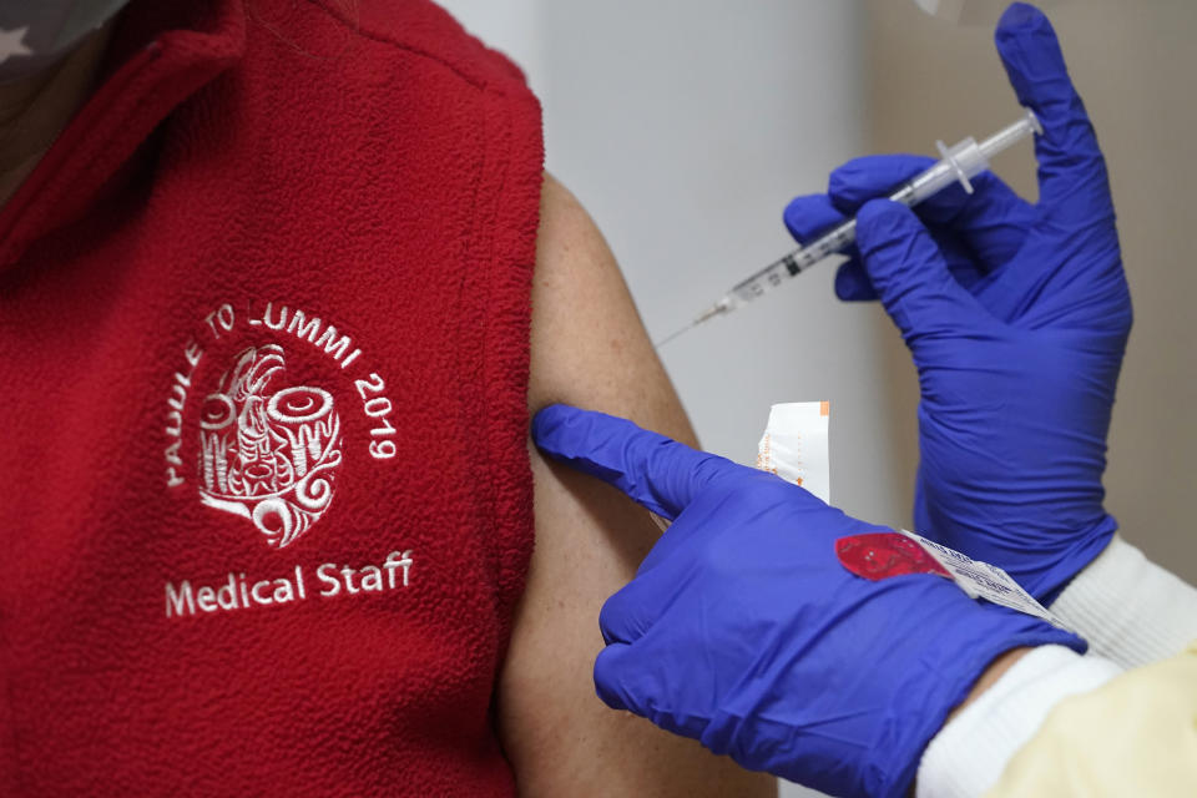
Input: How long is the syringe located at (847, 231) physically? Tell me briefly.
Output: I'd say 149 millimeters.
